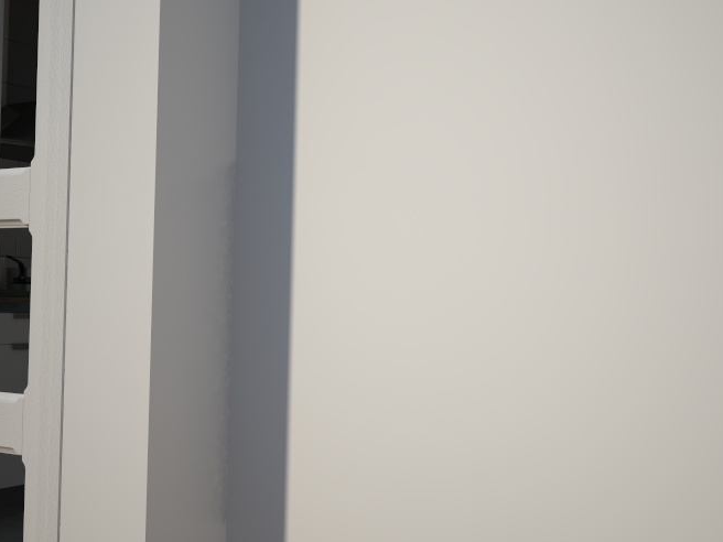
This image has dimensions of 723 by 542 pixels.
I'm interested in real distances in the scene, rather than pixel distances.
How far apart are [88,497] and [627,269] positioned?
3.25 ft

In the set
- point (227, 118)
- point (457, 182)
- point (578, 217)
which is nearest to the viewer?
point (578, 217)

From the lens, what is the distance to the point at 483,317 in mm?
1555

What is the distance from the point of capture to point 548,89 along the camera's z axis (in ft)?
4.96

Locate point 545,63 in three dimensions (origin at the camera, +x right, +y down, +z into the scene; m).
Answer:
(0.29, -0.32, 1.52)

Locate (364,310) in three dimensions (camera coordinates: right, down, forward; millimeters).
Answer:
(5, 67, 1674)

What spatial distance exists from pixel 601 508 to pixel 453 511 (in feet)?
0.81

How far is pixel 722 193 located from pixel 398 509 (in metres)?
0.73

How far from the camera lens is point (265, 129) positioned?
180 centimetres

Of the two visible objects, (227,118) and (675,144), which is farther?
(227,118)

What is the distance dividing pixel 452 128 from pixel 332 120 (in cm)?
24

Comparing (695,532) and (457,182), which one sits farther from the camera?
(457,182)

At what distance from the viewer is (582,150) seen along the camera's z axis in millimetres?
1480

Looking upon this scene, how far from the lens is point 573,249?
1482 millimetres

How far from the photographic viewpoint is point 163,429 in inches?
65.9

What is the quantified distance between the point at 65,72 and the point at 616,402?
3.66 feet

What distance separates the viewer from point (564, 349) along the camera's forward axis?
1482 millimetres

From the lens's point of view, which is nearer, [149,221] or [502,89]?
[502,89]

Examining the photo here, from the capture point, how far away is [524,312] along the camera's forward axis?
59.8 inches

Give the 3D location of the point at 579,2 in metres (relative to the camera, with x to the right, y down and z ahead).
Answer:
(0.33, -0.41, 1.49)

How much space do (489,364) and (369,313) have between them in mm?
239

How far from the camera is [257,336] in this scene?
70.6 inches

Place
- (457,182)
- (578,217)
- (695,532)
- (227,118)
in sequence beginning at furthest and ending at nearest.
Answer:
(227,118), (457,182), (578,217), (695,532)
